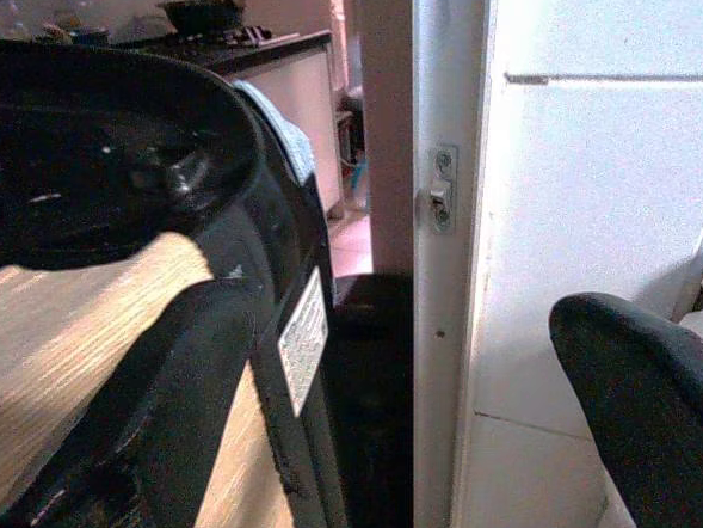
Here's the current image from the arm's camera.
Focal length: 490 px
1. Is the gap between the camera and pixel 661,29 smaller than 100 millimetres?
no
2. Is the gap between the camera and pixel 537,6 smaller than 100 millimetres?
no
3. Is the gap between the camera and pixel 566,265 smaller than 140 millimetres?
no
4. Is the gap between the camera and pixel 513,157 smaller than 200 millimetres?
no
